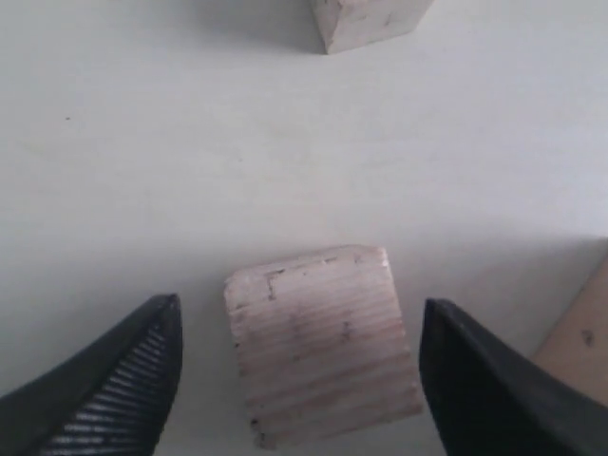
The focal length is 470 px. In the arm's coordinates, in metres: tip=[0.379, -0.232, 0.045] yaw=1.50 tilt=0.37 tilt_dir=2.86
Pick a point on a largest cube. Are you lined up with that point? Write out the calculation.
Largest cube: at (370, 19)
Going straight down, the gripper lands at: (303, 315)
Error right in the image ≈ 0.026 m
Error up in the image ≈ 0.100 m
Image right, in the arm's axes = (cos(yaw), sin(yaw)) = (cos(1.50), sin(1.50)) = (0.071, 0.997)
Image up, in the arm's axes = (-sin(yaw), cos(yaw)) = (-0.997, 0.071)
Move = error right × image right + error up × image up = 0.026 × (0.071, 0.997) + 0.100 × (-0.997, 0.071) = (-0.098, 0.033) m
New position = tip + move = (0.379, -0.232) + (-0.098, 0.033) = (0.281, -0.199) m
Length of the move = √((-0.098)² + 0.033²) = 0.103 m
Lined up (within 0.02 m)? 0.103 ≥ 0.02, so no
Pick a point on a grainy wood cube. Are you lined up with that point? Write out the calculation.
Grainy wood cube: at (324, 342)
Going straight down, the gripper lands at: (303, 315)
Error right in the image ≈ 0.006 m
Error up in the image ≈ -0.009 m
Image right, in the arm's axes = (cos(yaw), sin(yaw)) = (cos(1.50), sin(1.50)) = (0.071, 0.997)
Image up, in the arm's axes = (-sin(yaw), cos(yaw)) = (-0.997, 0.071)
Move = error right × image right + error up × image up = 0.006 × (0.071, 0.997) + (-0.009) × (-0.997, 0.071) = (0.009, 0.005) m
New position = tip + move = (0.379, -0.232) + (0.009, 0.005) = (0.388, -0.227) m
Length of the move = √(0.009² + 0.005²) = 0.010 m
Lined up (within 0.02 m)? 0.010 < 0.02, so yes
